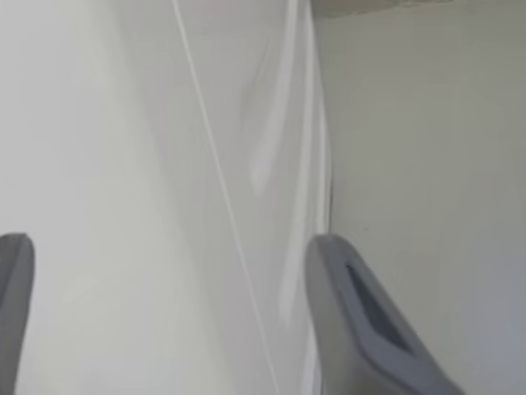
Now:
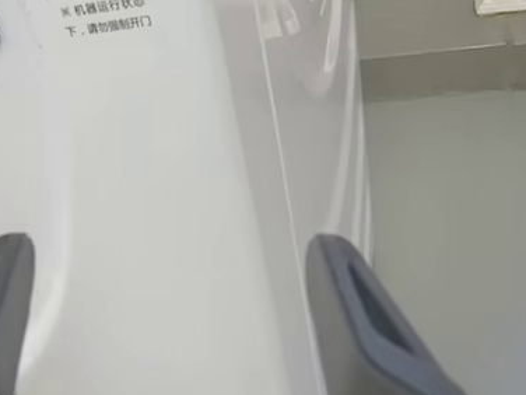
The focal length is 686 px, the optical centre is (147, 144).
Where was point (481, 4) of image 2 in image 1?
out of view
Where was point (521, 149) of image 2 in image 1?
[482, 56]
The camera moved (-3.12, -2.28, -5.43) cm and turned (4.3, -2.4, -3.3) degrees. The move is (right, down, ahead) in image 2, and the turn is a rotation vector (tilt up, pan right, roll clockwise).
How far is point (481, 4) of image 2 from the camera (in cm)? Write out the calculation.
Same point in image 1: out of view, so can't triangulate
Estimated depth ≈ 91.3 cm
